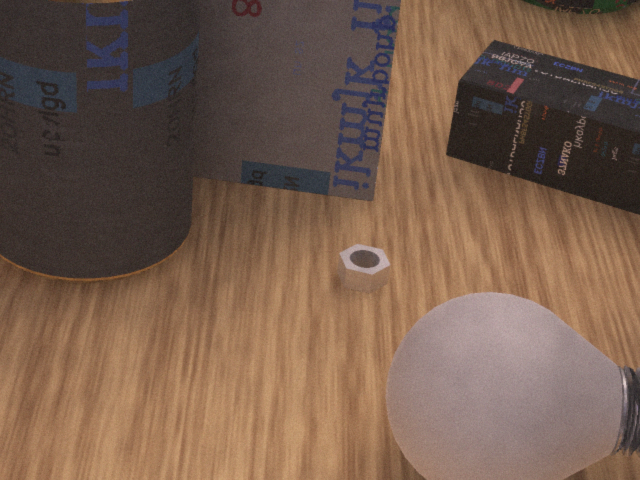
what depth is the nut at [363, 268] at
In inches, please. Answer: 17.3 inches
what depth is the spot at [573, 339] at
In inches, please. Answer: 13.6 inches
what depth is the spot at [271, 347] at
In inches, please. Answer: 16.2 inches
what depth is the spot at [278, 365] at
In inches, please. Answer: 16.0 inches
what depth is the spot at [370, 399] at
In inches, please. Answer: 15.6 inches
what depth is the spot at [382, 36] at
In inches, please. Answer: 17.7 inches
Give the depth of the spot at [331, 463] relative to the camera. In inches, please. Answer: 14.6 inches
